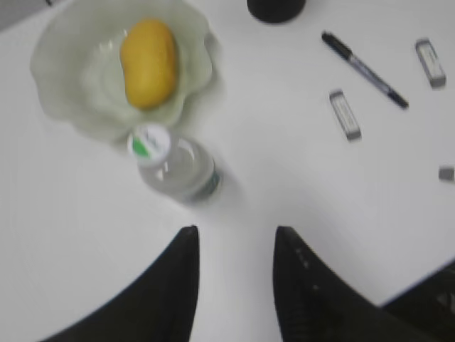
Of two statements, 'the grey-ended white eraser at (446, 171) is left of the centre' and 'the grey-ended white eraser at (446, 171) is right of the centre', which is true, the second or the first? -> The second
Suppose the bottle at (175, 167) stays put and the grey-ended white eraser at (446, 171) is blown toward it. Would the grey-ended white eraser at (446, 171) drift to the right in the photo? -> No
